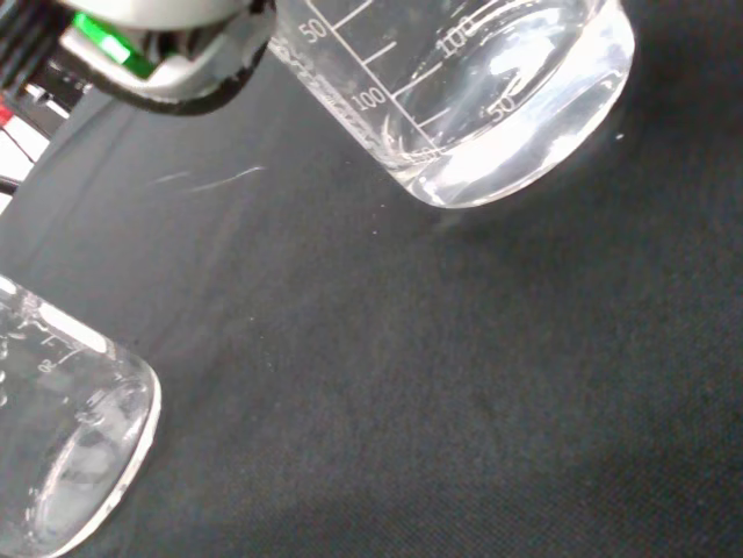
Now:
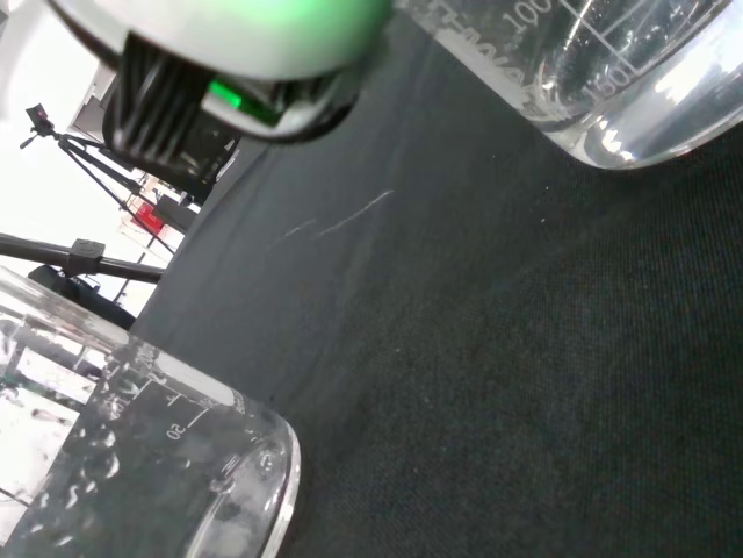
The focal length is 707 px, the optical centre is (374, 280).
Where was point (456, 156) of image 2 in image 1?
[320, 153]
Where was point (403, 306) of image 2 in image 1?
[260, 281]
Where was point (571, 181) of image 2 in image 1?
[399, 207]
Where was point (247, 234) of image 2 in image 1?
[117, 169]
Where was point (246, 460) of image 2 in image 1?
[110, 395]
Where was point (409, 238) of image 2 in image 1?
[271, 220]
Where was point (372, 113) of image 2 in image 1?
[251, 78]
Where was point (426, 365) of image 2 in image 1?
[272, 336]
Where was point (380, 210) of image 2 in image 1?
[249, 185]
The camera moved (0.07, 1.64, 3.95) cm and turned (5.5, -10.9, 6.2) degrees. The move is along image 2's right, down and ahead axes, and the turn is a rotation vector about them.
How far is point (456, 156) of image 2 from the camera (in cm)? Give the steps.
Same point in image 1: (320, 153)
Lens distortion: small
Without the rotation = (320, 153) rotated by (-5.5, 10.9, -6.2) degrees = (445, 221)
Parallax in y = 221 - 156 = 65 px
Pixels from centre = 221 - 280 = -59 px
Depth = (focal length × move down - pixels from centre × move ahead) / parallax = (707 × 1.64 - (-59) × 3.95) / 65 = (1159.48 - (-233.05)) / 65 = 1392.53 / 65 = 21.4 cm
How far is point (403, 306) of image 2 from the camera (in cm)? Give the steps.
Same point in image 1: (260, 281)
Lens distortion: small
Without the rotation = (260, 281) rotated by (-5.5, 10.9, -6.2) degrees = (400, 354)
Parallax in y = 354 - 306 = 48 px
Pixels from centre = 354 - 280 = 74 px
Depth = (focal length × move down - pixels from centre × move ahead) / parallax = (707 × 1.64 - 74 × 3.95) / 48 = (1159.48 - 292.3) / 48 = 867.18 / 48 = 18.1 cm
